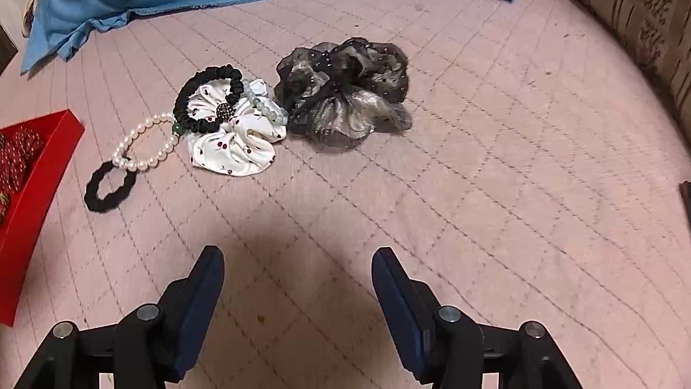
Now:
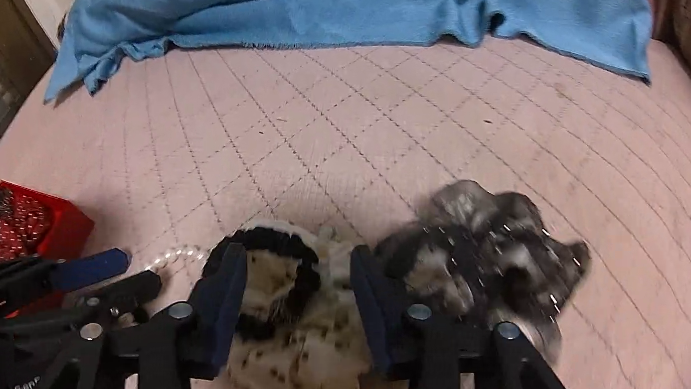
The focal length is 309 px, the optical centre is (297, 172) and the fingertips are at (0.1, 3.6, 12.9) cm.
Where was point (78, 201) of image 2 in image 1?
[74, 111]
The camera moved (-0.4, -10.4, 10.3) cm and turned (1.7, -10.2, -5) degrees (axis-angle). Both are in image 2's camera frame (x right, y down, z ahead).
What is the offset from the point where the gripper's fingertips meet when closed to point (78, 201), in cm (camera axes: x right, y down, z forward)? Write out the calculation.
Same point in image 1: (74, 111)
Lens distortion: too large to triangulate
Estimated depth ≈ 25.5 cm
Right of the camera ≈ -22.1 cm
Down from the camera ≈ 2.9 cm
From the fingertips = (right, down, depth) - fingertips = (-22.1, 2.9, 25.5) - (0.1, 3.6, 12.9) = (-22.2, -0.7, 12.6) cm
If I closed now, would that point be between the fingertips? no
